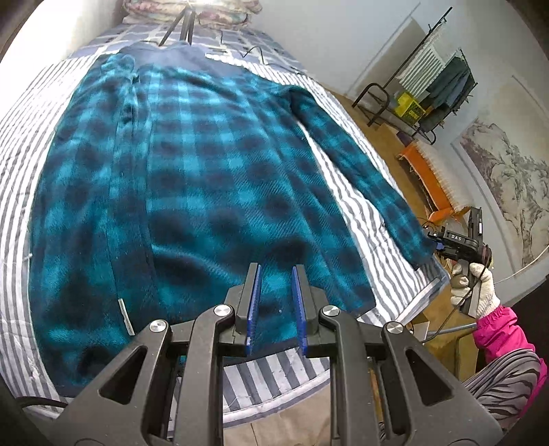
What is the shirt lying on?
It is lying on a bed with a white and grey striped sheet.

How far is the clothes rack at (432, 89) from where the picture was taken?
182.7 cm

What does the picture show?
A dark blue plaid shirt is spread on a striped bed, with black gripper fingers in the foreground and a person's gloved hand and another gripper at the right.

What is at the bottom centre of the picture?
The black fingers of a gripper are there.

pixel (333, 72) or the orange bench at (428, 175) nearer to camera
the orange bench at (428, 175)

